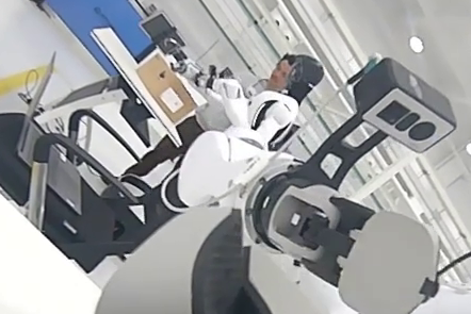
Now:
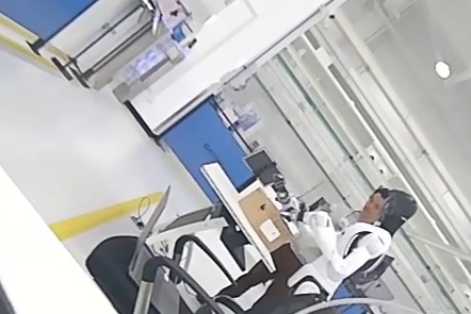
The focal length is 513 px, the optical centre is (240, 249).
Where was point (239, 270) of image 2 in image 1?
[144, 147]
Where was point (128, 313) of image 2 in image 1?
[22, 199]
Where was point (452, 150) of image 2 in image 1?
[356, 13]
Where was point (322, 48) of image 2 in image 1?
out of view
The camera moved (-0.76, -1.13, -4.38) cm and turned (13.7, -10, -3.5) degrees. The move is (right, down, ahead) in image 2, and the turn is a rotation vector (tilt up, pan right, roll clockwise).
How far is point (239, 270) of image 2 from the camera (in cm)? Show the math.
In image 1: (144, 147)
Lens distortion: small
Without the rotation = (144, 147) rotated by (-13.7, 10, 3.5) degrees = (238, 269)
Parallax in x = 238 − 239 = -1 px, too small to triangulate
Depth ≈ 292.9 cm
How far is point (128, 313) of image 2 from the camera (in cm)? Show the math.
In image 1: (22, 199)
Lens distortion: small
Without the rotation = (22, 199) rotated by (-13.7, 10, 3.5) degrees = (121, 312)
Parallax in x = 121 − 128 = -7 px, too small to triangulate
Depth ≈ 129.8 cm
